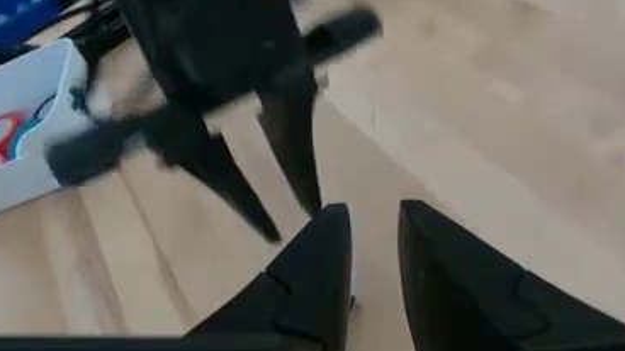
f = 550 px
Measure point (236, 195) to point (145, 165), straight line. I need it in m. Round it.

0.28 m

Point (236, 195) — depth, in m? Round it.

0.28 m

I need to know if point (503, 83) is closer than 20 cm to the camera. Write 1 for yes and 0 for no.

0

